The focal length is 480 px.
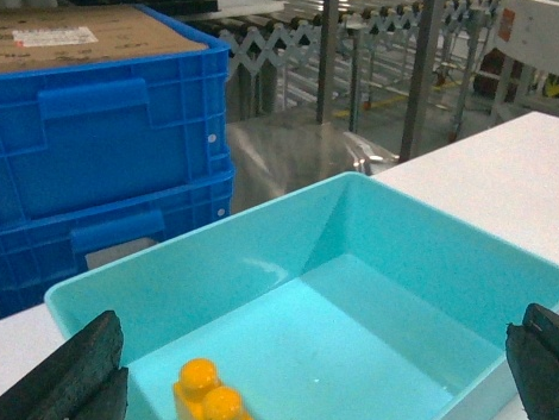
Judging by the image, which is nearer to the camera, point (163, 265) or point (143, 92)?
point (163, 265)

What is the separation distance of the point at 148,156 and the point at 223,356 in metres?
0.254

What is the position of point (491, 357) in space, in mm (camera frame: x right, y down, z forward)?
(181, 126, 409)

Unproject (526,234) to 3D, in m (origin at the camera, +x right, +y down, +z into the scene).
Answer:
(0.303, 0.031, 0.589)

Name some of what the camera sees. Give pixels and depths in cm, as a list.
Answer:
- blue box [424, 256]: 45.7 cm

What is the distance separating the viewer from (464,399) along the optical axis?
259 millimetres

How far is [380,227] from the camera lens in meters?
0.491

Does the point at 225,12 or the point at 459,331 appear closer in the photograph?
the point at 459,331

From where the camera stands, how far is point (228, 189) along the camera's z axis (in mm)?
625

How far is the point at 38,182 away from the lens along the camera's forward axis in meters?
0.501

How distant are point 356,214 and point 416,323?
0.127 m

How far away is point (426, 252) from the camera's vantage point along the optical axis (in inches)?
17.84

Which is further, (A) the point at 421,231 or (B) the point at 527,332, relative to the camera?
(A) the point at 421,231

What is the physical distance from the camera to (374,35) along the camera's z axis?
76.78 inches

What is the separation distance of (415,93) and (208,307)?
978 millimetres

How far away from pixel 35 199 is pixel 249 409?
319 millimetres

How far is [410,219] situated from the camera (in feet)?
1.499

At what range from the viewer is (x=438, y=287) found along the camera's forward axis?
17.82 inches
